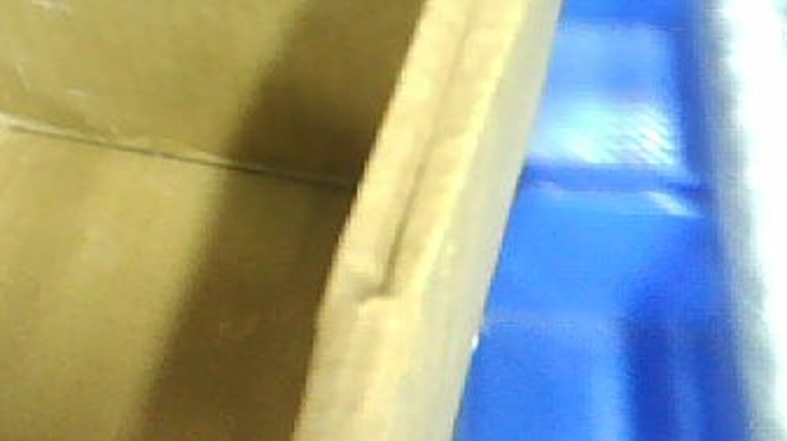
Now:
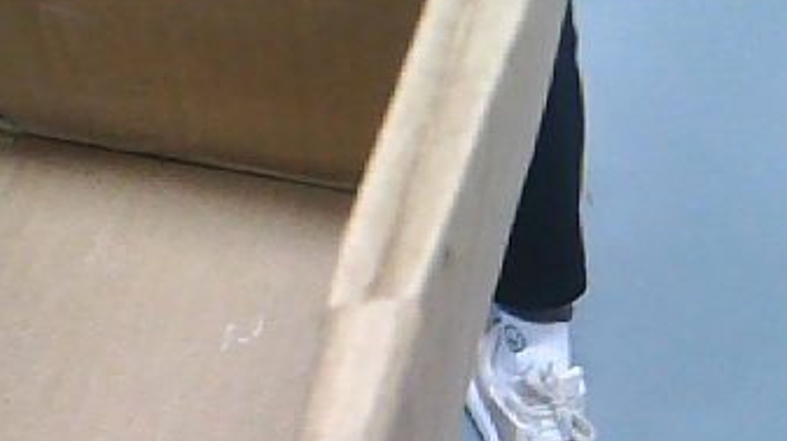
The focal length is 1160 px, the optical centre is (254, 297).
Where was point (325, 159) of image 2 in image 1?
[315, 154]
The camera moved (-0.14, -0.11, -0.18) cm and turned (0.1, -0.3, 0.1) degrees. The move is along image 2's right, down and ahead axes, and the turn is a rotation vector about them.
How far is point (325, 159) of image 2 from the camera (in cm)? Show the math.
In image 1: (315, 154)
Lens distortion: small
Without the rotation = (315, 154) rotated by (-0.1, 0.3, -0.1) degrees = (321, 156)
Shift in x = 321 - 325 = -4 px, too small to triangulate
Depth ≈ 34.8 cm
